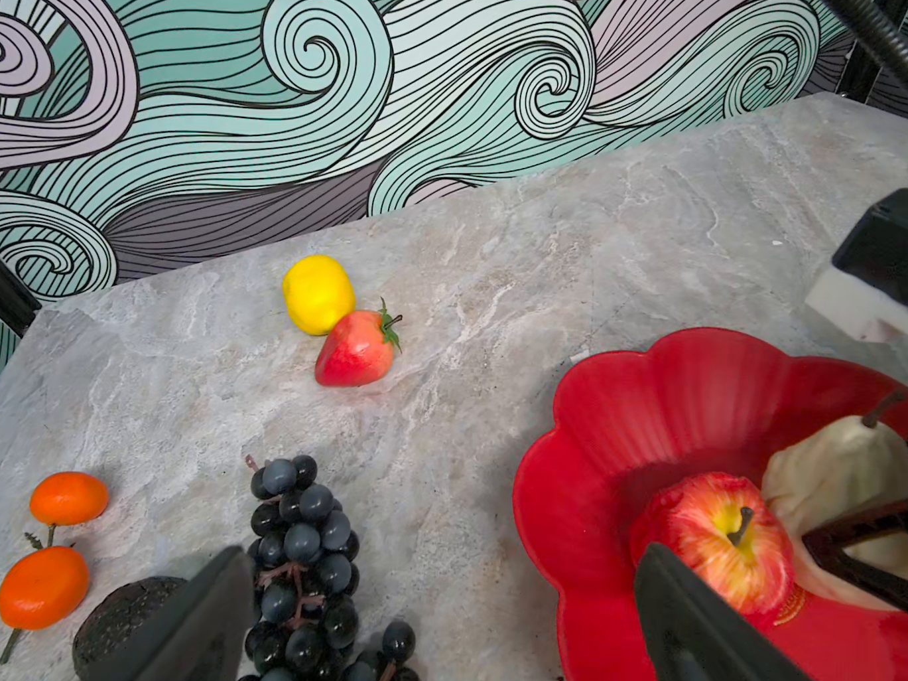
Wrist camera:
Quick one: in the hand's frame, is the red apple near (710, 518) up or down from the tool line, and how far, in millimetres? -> Down: 97mm.
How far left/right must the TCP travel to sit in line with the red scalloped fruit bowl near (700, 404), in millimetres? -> Right: 177mm.
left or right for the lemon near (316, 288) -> Left.
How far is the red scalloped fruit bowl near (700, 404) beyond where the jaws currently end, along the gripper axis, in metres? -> 0.181m.
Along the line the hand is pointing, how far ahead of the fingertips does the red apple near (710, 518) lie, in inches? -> 3.4in.
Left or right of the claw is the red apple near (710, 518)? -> Right.
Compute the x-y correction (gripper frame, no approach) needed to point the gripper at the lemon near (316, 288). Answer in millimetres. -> Left: 115mm; down: 84mm.
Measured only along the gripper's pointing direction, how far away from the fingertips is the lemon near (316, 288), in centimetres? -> 30.6cm.
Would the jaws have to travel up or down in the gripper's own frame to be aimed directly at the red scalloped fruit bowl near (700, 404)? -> Down.
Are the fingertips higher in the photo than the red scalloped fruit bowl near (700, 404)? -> No.
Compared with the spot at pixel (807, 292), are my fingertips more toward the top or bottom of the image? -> Bottom.
